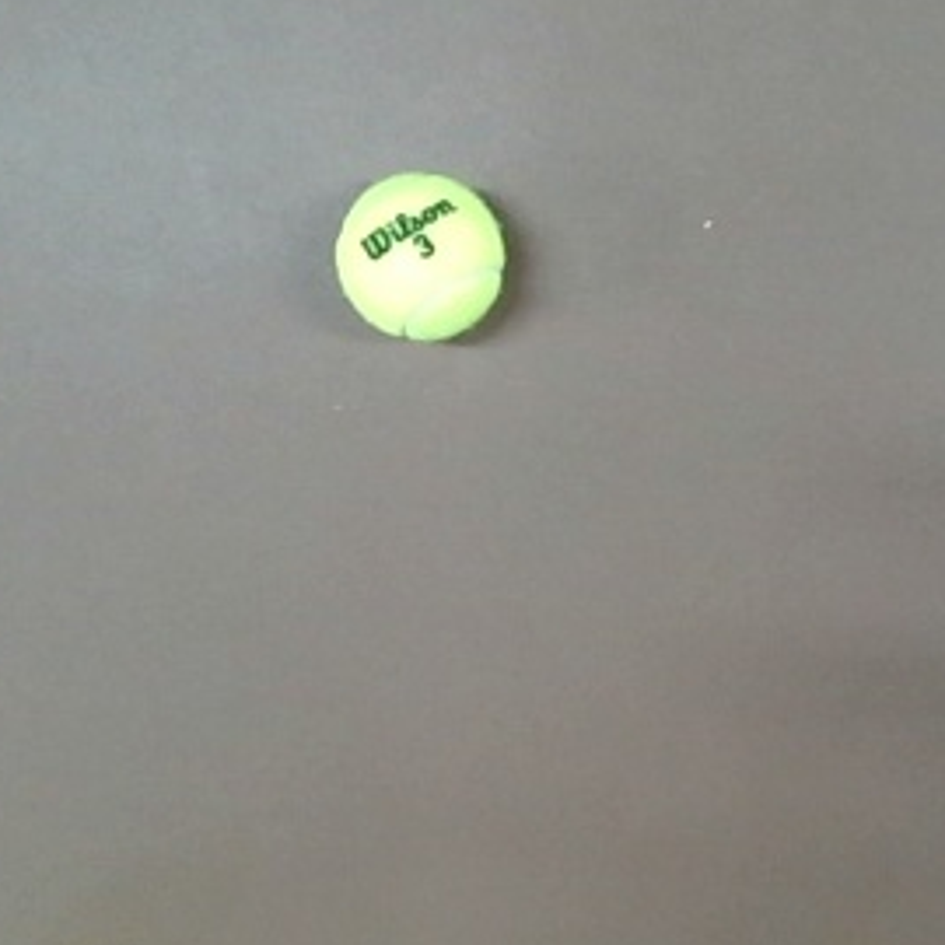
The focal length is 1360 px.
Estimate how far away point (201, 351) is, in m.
0.606
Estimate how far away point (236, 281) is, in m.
0.601
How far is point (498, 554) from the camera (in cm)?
62.1
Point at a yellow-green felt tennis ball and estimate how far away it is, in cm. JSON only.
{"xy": [421, 236], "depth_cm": 53.7}
